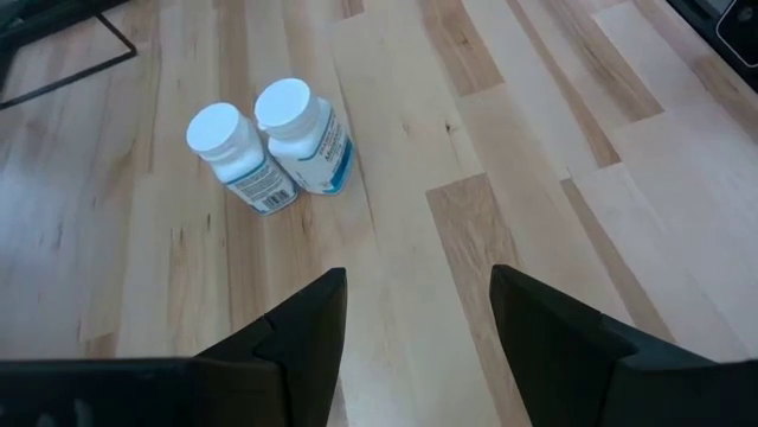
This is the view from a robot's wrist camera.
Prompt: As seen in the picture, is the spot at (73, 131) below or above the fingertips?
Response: above

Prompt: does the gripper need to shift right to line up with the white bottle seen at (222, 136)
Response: no

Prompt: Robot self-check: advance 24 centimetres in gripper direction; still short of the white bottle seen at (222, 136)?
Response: no

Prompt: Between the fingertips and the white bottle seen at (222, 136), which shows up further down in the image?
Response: the fingertips

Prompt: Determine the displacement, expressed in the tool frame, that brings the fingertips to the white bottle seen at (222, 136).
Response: left by 11.3 centimetres / up by 2.0 centimetres / forward by 15.0 centimetres

